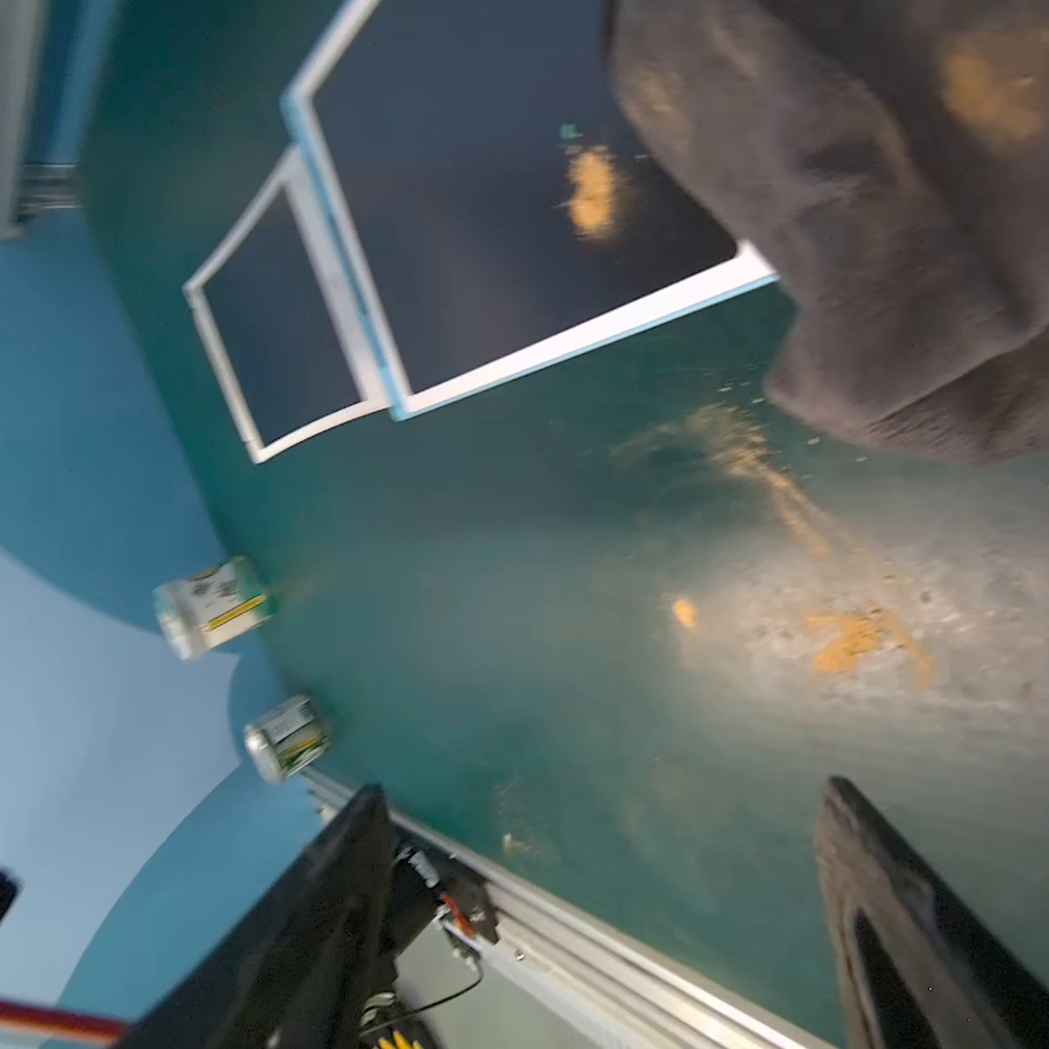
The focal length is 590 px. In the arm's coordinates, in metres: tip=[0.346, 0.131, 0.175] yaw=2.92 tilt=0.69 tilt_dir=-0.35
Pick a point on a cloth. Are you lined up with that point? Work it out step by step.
Cloth: at (1030, 191)
Spot straight below the gripper: (882, 512)
Offset right in the picture ≈ 0.023 m
Offset up in the picture ≈ 0.095 m
Picture right, in the arm's axes = (cos(yaw), sin(yaw)) = (cos(2.92), sin(2.92)) = (-0.976, 0.220)
Picture up, in the arm's axes = (-sin(yaw), cos(yaw)) = (-0.220, -0.976)
Move = offset right · picture right + offset up · picture up = 0.023 · (-0.976, 0.220) + 0.095 · (-0.220, -0.976) = (-0.043, -0.088) m
Goal = tip + move = (0.346, 0.131) + (-0.043, -0.088) = (0.303, 0.043) m
Distance to move = √((-0.043)² + (-0.088)²) = 0.098 m
Lined up (within 0.02 m)? 0.098 ≥ 0.02, so no
